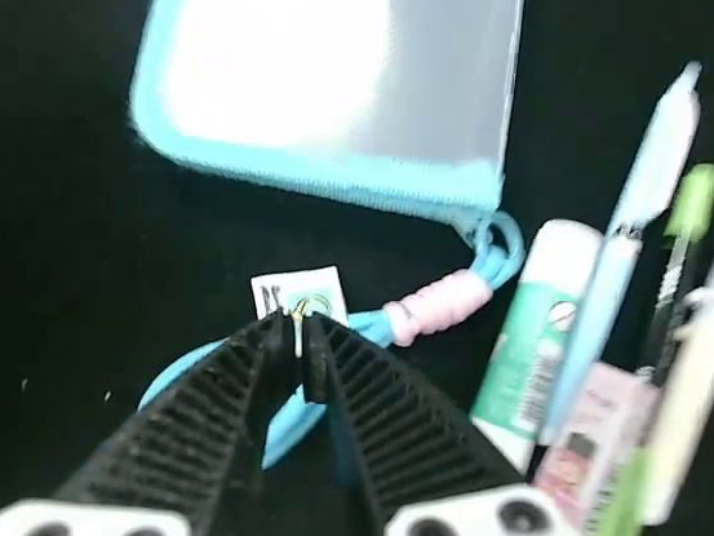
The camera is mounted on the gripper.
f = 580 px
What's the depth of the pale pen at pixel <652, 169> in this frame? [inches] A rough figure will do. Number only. 9
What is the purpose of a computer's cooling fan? A cooling fan moves air through the computer to carry heat away from its components.
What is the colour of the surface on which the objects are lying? The surface is black.
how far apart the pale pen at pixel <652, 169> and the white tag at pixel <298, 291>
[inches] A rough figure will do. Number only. 5
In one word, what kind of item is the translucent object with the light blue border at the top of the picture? Pouch
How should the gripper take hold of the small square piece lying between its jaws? Gently, by its opposite edges.
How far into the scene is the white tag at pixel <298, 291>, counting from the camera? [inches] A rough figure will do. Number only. 8
